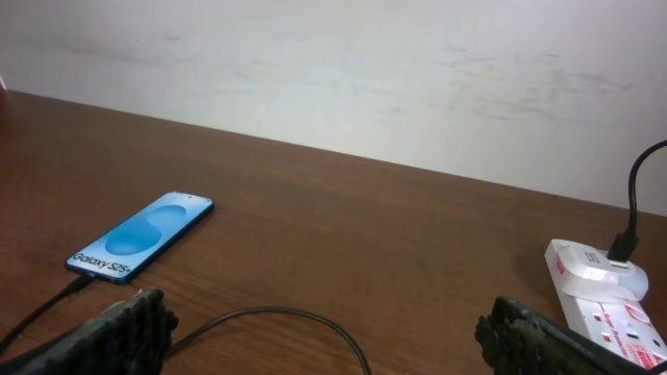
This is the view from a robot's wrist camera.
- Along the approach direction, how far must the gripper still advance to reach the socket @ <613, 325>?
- 14.5 centimetres.
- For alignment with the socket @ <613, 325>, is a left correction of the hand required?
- No.
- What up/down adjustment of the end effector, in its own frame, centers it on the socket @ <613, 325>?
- Down by 16.0 centimetres.
